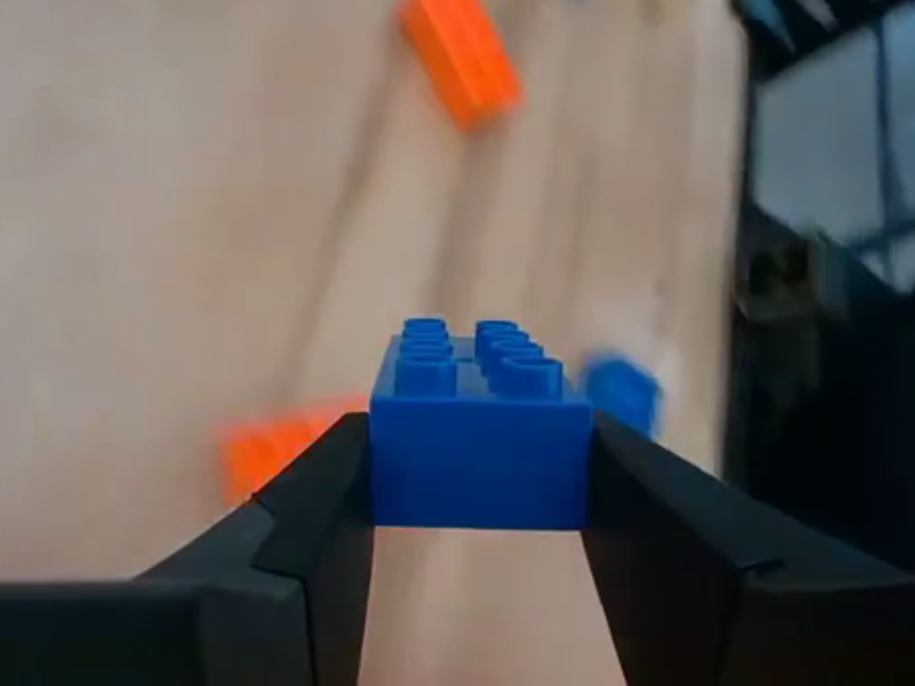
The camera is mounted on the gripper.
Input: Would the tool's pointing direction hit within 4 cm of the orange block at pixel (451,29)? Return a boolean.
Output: False
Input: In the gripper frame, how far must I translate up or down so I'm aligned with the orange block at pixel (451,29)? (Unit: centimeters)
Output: 8.1 cm up.
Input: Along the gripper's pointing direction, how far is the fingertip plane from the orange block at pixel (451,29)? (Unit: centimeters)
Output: Approximately 22.9 cm.
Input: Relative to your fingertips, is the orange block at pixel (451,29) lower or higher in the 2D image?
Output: Higher.
